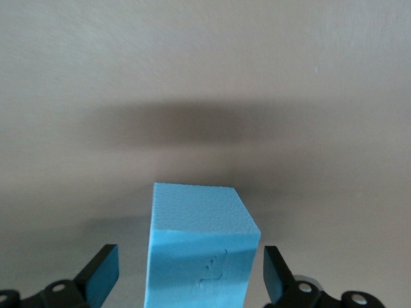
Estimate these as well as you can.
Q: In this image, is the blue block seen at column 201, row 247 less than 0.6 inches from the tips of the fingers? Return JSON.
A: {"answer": false}
